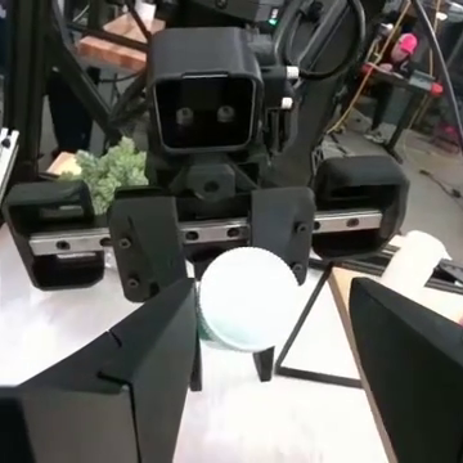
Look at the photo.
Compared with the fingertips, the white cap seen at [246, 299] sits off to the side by 1 centimetre left.
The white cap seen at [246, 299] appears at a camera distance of 10 centimetres.
